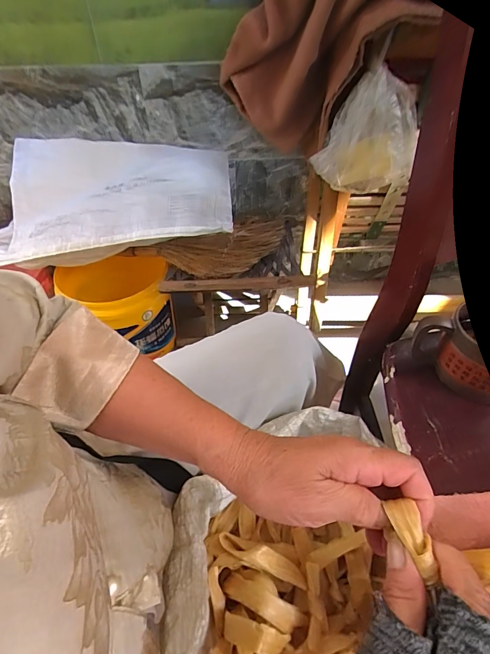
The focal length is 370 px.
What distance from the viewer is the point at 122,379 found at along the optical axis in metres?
0.280

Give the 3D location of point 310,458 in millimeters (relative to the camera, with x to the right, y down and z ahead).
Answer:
(41, 81, 230)

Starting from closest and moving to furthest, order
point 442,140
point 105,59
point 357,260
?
point 442,140 < point 105,59 < point 357,260

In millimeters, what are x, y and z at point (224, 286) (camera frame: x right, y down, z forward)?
(-42, -83, 759)

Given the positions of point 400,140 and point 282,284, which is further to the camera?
point 282,284

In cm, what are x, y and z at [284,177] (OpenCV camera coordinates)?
(10.2, -38.7, 96.8)

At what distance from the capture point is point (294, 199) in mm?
1011

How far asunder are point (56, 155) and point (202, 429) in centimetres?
86.2

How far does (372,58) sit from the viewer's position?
57.3 centimetres

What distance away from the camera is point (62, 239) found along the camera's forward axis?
2.442 ft

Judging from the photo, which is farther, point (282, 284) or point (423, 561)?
point (282, 284)

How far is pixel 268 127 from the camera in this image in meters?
0.751

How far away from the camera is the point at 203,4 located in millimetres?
725

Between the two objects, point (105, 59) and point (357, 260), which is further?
point (357, 260)

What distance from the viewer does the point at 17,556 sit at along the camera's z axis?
12.8cm

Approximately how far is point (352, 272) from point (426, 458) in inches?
35.39

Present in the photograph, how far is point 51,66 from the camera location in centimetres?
77.7

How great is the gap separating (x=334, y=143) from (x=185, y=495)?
24.06 inches

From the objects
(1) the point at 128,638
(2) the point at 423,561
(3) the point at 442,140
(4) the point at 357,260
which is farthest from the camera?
(4) the point at 357,260

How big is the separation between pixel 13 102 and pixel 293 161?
648mm

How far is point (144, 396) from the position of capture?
275mm

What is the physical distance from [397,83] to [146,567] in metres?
0.734
